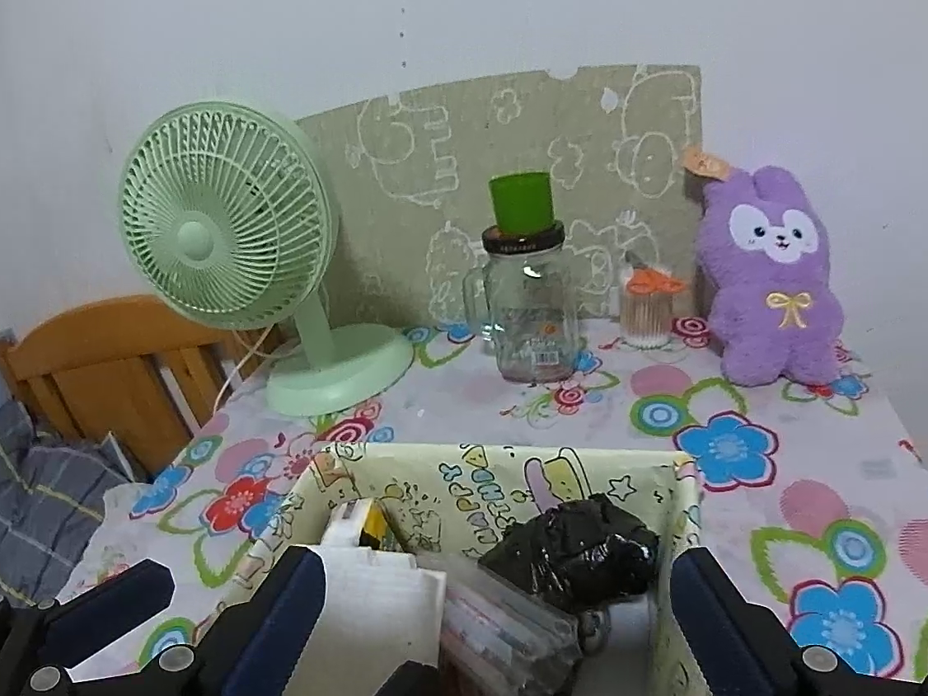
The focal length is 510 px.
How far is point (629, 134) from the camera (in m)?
0.447
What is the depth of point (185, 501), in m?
0.405
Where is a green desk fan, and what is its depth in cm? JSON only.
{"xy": [227, 240], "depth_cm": 34.2}
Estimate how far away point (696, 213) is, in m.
0.480
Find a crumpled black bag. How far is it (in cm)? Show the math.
Position in the image: (571, 557)
Edge pixels: (504, 579), (653, 532)
Size in pixels = sqrt((653 - 504)^2 + (579 - 532)^2) = 156 px
Actual size: about 7.2 cm
Depth = focal length * actual size / size in pixels = 510 * 7.2 / 156 = 23.5 cm
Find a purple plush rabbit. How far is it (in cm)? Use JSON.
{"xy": [772, 274], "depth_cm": 38.7}
